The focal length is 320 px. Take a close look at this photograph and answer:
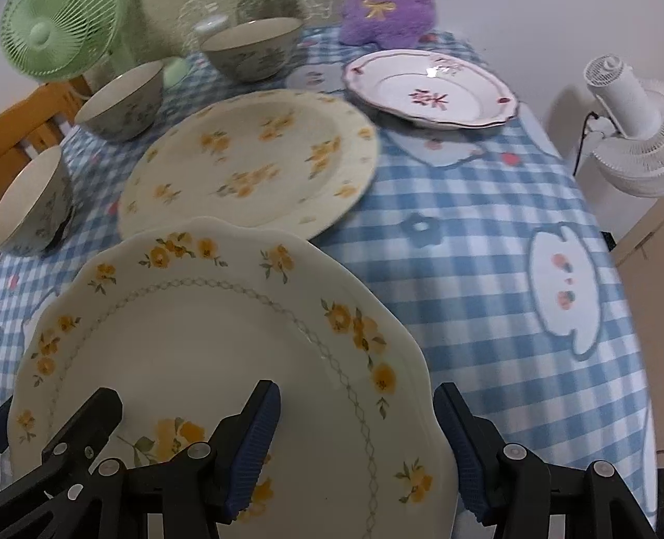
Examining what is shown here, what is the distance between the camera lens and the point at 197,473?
0.063 m

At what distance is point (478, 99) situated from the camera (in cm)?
29.3

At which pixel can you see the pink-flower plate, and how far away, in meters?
[430, 89], 0.309 meters

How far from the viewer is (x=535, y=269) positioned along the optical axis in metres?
0.195

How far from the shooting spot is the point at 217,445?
0.075 m

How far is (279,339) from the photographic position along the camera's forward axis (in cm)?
12.8

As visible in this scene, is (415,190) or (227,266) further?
(415,190)

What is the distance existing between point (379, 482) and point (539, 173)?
28.4 cm

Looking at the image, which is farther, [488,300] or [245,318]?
[488,300]

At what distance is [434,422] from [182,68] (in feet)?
1.847

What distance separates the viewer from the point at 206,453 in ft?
0.229

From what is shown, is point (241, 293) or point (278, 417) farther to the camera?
point (241, 293)

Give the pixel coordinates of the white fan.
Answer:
(643, 131)

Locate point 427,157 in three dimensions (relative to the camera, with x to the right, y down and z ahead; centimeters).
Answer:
(7.9, -9.7, 25.4)

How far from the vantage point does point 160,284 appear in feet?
0.464

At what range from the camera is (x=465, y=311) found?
185 mm

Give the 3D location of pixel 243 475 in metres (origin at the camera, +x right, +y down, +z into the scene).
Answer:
(-0.025, 0.054, 0.071)

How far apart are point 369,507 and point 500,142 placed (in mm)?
315

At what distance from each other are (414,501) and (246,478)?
0.171ft
